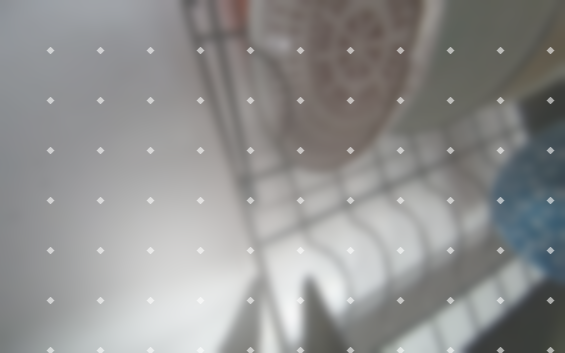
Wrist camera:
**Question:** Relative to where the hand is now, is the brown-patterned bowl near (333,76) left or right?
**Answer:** right

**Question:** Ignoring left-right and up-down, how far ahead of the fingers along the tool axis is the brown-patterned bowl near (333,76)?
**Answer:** roughly 6.8 cm

